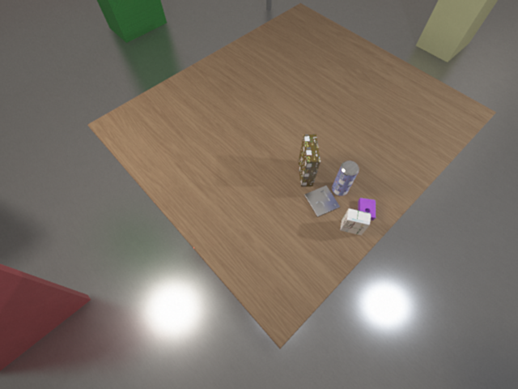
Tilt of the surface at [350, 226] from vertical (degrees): 0
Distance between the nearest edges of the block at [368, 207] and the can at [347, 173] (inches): 1.7
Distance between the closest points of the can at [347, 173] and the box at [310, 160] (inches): 2.5
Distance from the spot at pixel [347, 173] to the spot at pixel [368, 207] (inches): 5.9
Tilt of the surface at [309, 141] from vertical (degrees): 90
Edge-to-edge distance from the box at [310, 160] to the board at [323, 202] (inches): 0.7
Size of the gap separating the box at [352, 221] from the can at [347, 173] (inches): 3.3
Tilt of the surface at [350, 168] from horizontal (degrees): 1
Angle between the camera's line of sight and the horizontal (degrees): 61
